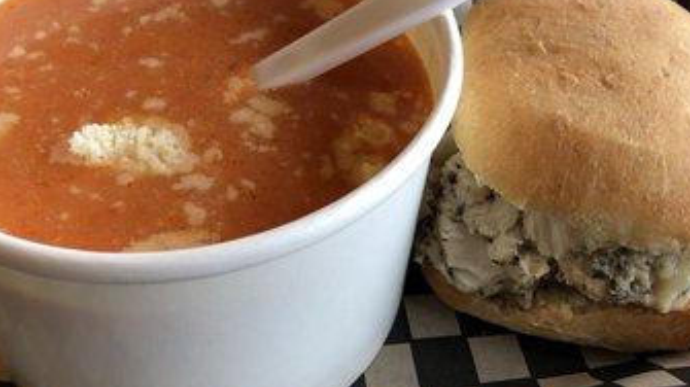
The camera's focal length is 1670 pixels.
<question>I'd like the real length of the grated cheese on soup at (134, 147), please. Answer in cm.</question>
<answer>Around 2.4 centimetres long.</answer>
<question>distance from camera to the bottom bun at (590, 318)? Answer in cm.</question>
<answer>Maybe 35.1 centimetres.</answer>
